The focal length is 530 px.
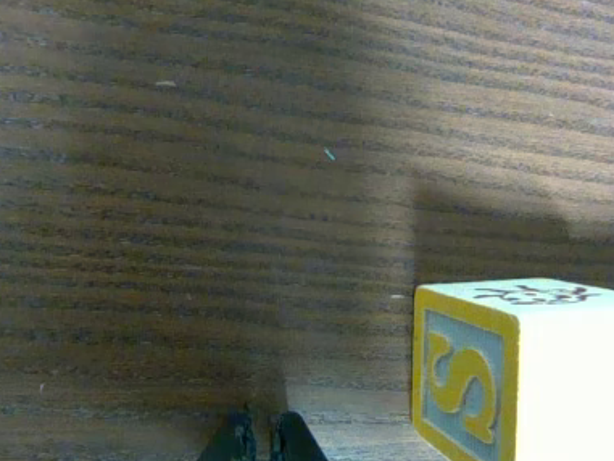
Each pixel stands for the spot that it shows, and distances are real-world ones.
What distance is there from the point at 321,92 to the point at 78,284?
2.14 inches

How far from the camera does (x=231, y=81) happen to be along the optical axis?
91 mm

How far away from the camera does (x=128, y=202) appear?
0.086 meters

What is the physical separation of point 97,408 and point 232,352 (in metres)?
0.025

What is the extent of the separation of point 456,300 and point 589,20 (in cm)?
7.0

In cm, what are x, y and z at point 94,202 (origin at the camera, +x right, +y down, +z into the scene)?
(-3.5, -0.5, 8.4)

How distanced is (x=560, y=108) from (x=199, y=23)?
3.00 inches

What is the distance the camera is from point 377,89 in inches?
3.96

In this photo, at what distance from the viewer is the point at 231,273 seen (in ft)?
0.304

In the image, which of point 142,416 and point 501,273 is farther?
point 501,273

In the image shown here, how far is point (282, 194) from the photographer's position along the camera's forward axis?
95 millimetres

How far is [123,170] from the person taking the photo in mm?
86

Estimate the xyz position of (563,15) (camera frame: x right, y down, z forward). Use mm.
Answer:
(52, -44, 114)

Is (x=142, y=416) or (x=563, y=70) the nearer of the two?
(x=142, y=416)

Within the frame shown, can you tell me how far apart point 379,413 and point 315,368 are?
0.057 ft

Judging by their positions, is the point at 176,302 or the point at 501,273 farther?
the point at 501,273

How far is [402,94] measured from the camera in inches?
4.03

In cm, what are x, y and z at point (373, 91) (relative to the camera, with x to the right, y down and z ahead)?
(1.2, -2.6, 10.0)

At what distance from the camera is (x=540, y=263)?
11.5cm

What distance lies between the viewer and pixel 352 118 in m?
0.099

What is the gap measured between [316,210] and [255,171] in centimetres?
1.3
